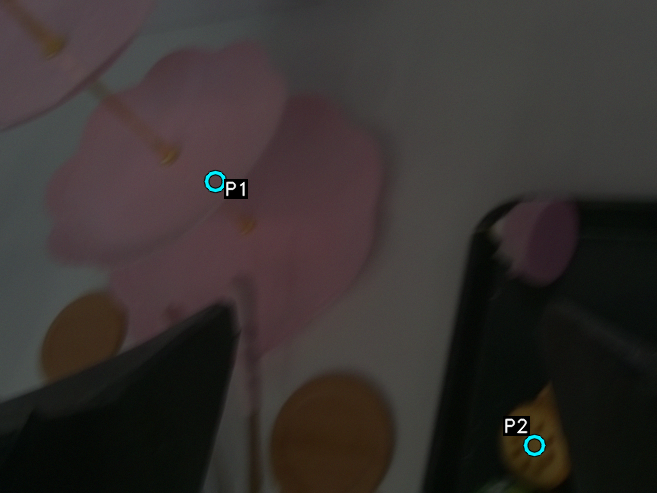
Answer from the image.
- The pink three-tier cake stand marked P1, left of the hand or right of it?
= left
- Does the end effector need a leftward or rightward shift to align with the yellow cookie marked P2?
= right
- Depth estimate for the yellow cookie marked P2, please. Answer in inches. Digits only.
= 11.8
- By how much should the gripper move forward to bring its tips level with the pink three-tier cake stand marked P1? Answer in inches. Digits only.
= 6.8
